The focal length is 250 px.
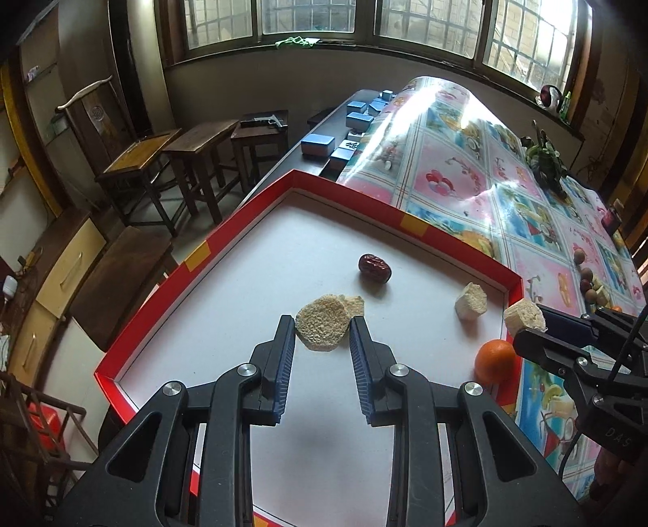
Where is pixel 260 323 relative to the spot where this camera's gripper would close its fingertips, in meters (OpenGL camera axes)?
(-0.043, -0.007, -0.041)

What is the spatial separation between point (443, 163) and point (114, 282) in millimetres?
816

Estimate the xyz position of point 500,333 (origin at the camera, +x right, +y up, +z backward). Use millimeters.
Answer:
(163, -62, -178)

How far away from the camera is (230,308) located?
17.7cm

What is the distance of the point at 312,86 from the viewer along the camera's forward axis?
1.112m

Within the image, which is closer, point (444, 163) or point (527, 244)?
point (527, 244)

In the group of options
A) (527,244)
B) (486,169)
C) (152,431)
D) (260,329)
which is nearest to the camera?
(152,431)

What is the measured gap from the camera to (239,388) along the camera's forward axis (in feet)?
0.224

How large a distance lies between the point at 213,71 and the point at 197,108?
31.0cm

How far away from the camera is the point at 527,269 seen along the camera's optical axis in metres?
0.227

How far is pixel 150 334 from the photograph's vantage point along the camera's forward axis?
151 mm

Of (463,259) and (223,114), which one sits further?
(223,114)

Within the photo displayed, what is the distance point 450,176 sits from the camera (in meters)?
0.304

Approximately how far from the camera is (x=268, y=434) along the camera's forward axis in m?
0.126

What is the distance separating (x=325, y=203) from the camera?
9.97 inches

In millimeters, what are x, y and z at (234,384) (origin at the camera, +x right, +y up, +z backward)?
(-28, -38, -70)

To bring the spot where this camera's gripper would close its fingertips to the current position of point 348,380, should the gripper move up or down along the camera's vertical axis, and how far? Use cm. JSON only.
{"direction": "down", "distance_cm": 4.1}

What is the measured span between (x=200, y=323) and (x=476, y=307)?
0.710 ft

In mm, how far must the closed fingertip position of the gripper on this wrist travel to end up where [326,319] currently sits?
18

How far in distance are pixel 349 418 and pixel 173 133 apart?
4.892 feet

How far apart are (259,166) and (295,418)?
1.541 m

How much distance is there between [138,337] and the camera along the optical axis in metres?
0.141

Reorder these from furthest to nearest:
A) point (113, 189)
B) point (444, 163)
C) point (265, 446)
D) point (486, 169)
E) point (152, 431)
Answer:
point (113, 189) > point (486, 169) > point (444, 163) > point (265, 446) > point (152, 431)

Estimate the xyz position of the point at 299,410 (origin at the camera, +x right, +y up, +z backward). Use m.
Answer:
(-0.014, -0.091, -0.137)

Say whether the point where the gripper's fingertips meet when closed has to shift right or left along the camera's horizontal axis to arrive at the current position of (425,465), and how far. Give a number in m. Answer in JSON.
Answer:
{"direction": "right", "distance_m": 0.025}

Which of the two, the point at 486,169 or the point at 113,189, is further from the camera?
the point at 113,189

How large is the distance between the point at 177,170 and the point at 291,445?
4.492 feet
